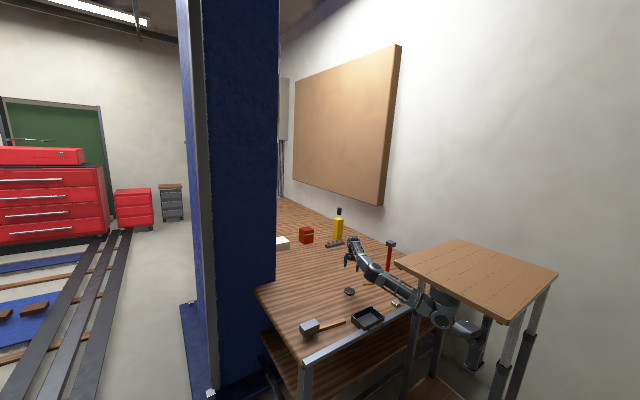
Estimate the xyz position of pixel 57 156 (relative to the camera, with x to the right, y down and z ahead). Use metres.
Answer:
(-4.430, -0.734, 3.989)

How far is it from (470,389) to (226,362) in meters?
2.149

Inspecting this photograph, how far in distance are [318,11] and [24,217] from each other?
228.21 inches

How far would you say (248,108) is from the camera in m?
1.581

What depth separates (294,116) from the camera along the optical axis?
4410 mm

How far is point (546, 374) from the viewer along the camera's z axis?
1788 mm

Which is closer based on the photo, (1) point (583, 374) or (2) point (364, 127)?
(1) point (583, 374)

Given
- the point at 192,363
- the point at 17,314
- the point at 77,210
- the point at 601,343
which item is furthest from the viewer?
the point at 77,210

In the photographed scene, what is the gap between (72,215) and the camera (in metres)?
4.161

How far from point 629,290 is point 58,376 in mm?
4187

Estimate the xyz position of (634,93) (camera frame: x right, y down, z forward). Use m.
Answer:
(1.808, -0.612, 1.359)

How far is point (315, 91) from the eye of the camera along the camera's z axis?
378.1 cm

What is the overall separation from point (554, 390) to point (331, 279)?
5.973 ft

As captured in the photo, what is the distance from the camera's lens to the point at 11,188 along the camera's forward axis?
3.706 meters

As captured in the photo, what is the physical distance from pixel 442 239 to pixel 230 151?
211.8 centimetres

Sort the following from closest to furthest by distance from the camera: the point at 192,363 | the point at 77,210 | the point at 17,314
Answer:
the point at 192,363 → the point at 17,314 → the point at 77,210

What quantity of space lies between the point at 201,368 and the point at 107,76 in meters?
6.314

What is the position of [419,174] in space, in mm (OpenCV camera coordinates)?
(1062, -272, 2523)

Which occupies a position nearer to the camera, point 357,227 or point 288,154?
point 357,227

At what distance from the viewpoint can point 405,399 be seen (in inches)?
71.11

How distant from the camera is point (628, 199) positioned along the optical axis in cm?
140.7

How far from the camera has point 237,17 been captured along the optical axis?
1.431m

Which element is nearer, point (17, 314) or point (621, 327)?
point (621, 327)
